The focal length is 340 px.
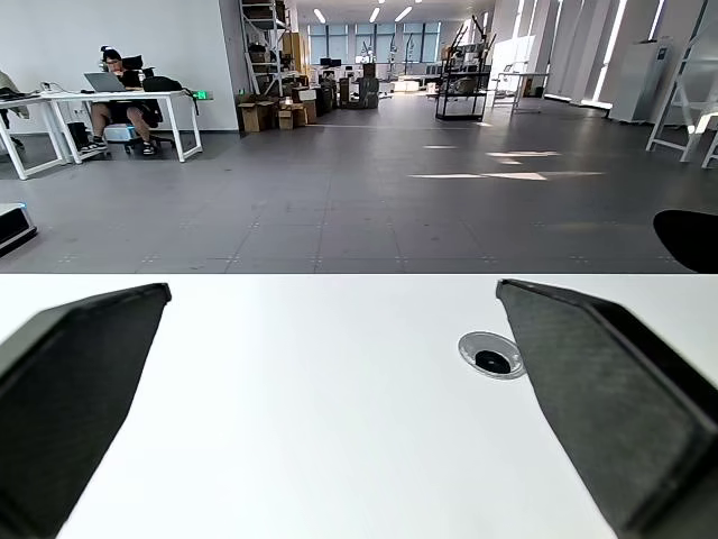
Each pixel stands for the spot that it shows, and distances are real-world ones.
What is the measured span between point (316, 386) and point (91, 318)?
24.6 cm

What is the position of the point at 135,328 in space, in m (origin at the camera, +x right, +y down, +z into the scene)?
(-0.056, 0.011, 0.085)

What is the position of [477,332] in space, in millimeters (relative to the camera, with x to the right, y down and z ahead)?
(127, 51, 364)

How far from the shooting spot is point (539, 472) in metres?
0.23

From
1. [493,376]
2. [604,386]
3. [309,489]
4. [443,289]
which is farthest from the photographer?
[443,289]

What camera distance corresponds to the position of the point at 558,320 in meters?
0.07

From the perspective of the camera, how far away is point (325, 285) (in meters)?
0.44

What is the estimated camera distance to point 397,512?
0.21 m

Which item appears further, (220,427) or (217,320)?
(217,320)

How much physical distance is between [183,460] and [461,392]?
22.3 cm

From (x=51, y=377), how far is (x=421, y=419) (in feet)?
0.84

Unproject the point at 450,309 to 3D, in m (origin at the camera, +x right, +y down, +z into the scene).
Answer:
(0.107, 0.028, 0.401)

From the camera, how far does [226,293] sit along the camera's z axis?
1.397 ft

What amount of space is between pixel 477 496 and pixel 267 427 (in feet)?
0.52

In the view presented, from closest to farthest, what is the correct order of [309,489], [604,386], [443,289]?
[604,386] < [309,489] < [443,289]

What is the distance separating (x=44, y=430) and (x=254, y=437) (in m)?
0.22

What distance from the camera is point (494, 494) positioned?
0.730 feet

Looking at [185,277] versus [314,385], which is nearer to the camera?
[314,385]

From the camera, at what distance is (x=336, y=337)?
1.175ft

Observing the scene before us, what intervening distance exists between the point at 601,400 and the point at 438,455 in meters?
0.21

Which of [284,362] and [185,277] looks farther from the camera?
[185,277]

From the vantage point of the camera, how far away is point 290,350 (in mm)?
341

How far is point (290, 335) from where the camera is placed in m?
0.36
